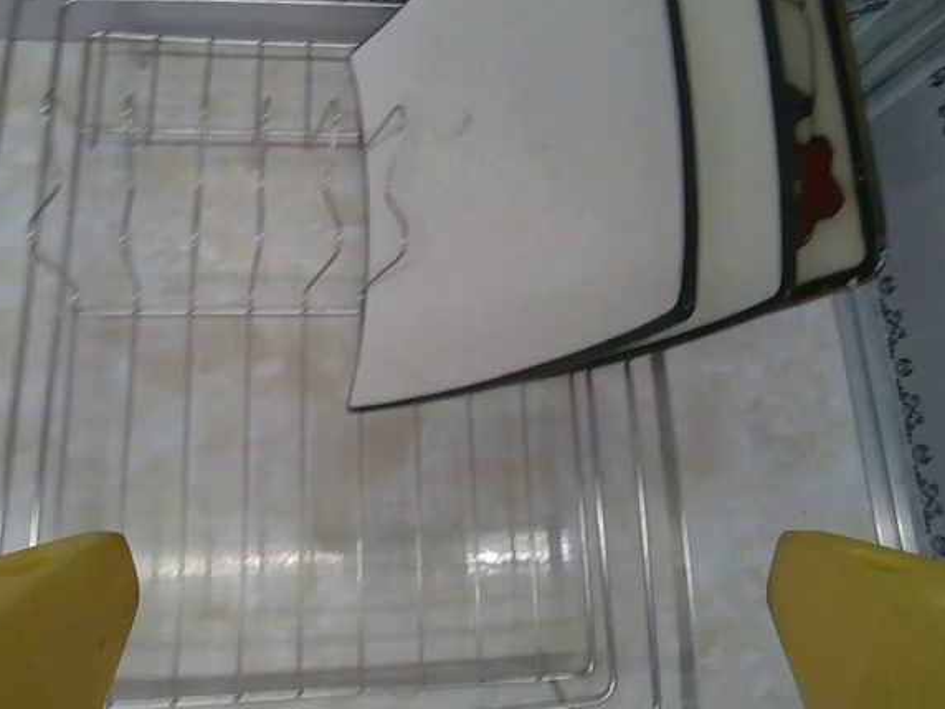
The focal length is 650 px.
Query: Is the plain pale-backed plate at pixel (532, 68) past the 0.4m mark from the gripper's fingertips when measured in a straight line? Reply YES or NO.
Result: NO
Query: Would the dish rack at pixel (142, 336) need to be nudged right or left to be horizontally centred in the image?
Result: right
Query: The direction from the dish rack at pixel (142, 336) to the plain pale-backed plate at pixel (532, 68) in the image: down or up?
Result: up
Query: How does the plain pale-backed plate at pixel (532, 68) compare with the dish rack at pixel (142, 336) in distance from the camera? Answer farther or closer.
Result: closer
